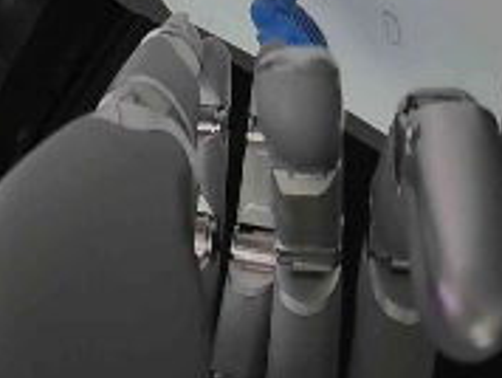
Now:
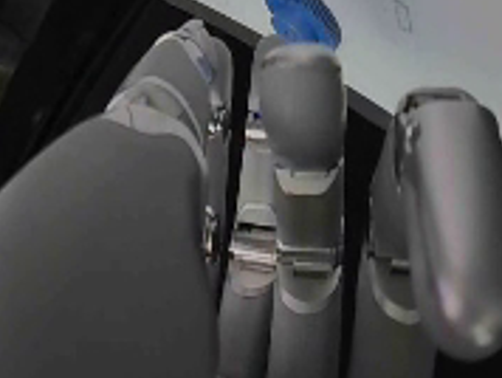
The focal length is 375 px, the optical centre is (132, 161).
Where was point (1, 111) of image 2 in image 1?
out of view
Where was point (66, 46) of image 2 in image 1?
[50, 64]
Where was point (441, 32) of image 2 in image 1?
[432, 43]
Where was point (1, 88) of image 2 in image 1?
out of view
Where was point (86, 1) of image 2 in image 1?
[70, 19]
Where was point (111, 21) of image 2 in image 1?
[96, 39]
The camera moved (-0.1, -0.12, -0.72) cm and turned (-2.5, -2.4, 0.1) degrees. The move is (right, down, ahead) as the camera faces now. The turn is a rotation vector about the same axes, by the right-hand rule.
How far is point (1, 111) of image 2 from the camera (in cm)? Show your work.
Match in image 1: out of view, so can't triangulate
Estimated depth ≈ 100.5 cm
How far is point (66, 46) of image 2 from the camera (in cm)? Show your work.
Match in image 1: (50, 64)
Lens distortion: too large to triangulate
Estimated depth ≈ 97.8 cm
